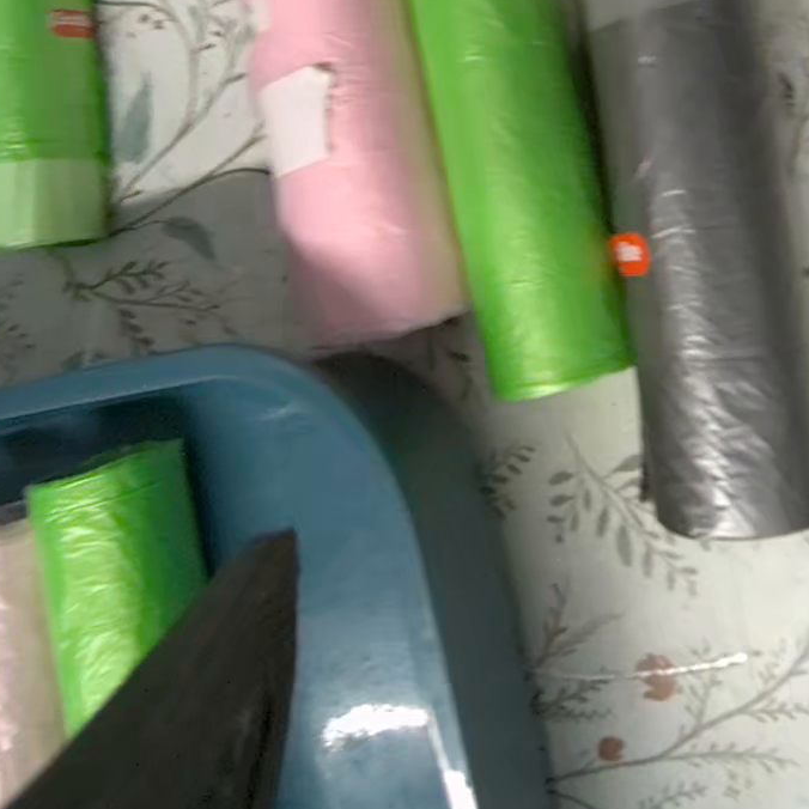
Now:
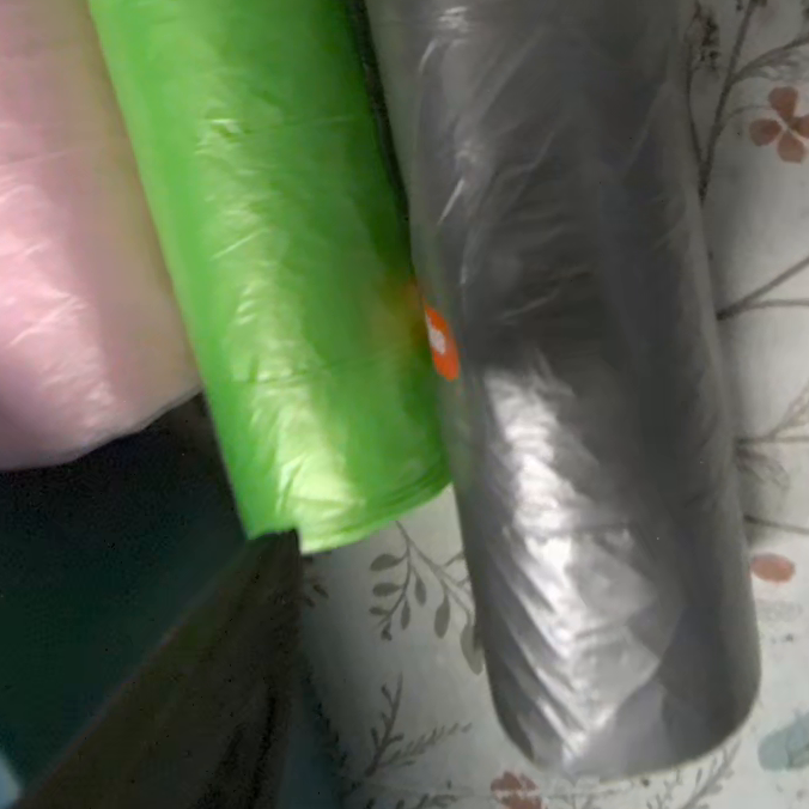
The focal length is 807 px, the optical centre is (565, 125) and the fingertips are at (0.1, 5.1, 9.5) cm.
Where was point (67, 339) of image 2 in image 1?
[398, 257]
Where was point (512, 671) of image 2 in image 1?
[674, 468]
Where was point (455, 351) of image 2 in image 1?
[644, 254]
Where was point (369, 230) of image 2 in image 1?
[585, 195]
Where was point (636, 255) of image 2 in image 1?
[756, 193]
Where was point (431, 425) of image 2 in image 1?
[621, 319]
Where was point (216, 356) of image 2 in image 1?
[489, 268]
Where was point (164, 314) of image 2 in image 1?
[450, 251]
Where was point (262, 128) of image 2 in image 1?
[529, 129]
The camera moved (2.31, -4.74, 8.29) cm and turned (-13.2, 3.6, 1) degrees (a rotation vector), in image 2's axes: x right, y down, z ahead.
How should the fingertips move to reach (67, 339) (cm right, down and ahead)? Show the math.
Match in image 1: (398, 257)
Lens distortion: small
Corrected for the turn = (398, 257) rotated by (13.2, -3.6, -1) degrees = (347, 74)
Parallax in x = 347 - 67 = 280 px
Pixels from centre = 347 - 565 = -218 px
Depth = (focal length * move right - pixels from centre * move ahead) / parallax = (807 * 2.31 - (-218) * 8.29) / 280 = (1864.17 - (-1807.22)) / 280 = 3671.39 / 280 = 13.1 cm
Right of the camera ≈ -8.1 cm
Down from the camera ≈ 3.2 cm
Offset = (right, down, depth) - fingertips = (-8.1, 3.2, 13.1) - (0.1, 5.1, 9.5) = (-8.2, -1.9, 3.6) cm
Is that point where the fingertips would close? no
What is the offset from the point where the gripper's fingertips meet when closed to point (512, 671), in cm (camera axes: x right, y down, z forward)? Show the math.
Match in image 1: (674, 468)
Lens distortion: small
Corrected for the turn = (674, 468) rotated by (13.2, -3.6, -1) degrees = (621, 262)
Parallax in y = 262 - 671 = -409 px
Pixels from centre = 262 - 125 = 137 px
Depth = (focal length * move down - pixels from centre * move ahead) / parallax = (807 * (-4.74) - 137 * 8.29) / (-409) = (-3825.18 - 1135.73) / (-409) = -4960.91 / (-409) = 12.1 cm
Right of the camera ≈ -0.8 cm
Down from the camera ≈ 7.6 cm
Offset = (right, down, depth) - fingertips = (-0.8, 7.6, 12.1) - (0.1, 5.1, 9.5) = (-0.9, 2.5, 2.6) cm
Is that point where the fingertips would close? no
